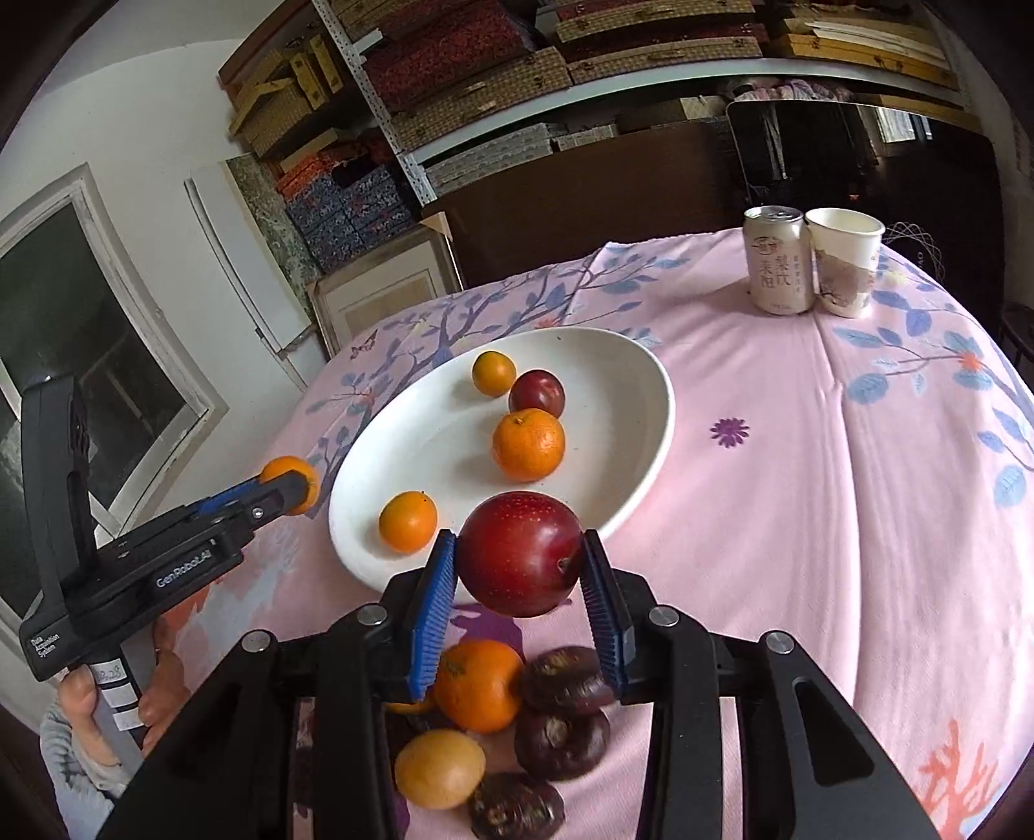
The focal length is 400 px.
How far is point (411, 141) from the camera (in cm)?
91.1
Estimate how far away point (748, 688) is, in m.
0.061
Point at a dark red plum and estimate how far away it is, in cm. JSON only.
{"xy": [519, 553], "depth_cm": 11.1}
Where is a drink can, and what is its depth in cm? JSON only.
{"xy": [777, 260], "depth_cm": 25.3}
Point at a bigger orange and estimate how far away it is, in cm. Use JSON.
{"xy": [528, 444], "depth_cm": 23.3}
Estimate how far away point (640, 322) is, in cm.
35.5
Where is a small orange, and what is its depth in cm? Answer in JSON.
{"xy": [494, 373], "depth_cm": 32.7}
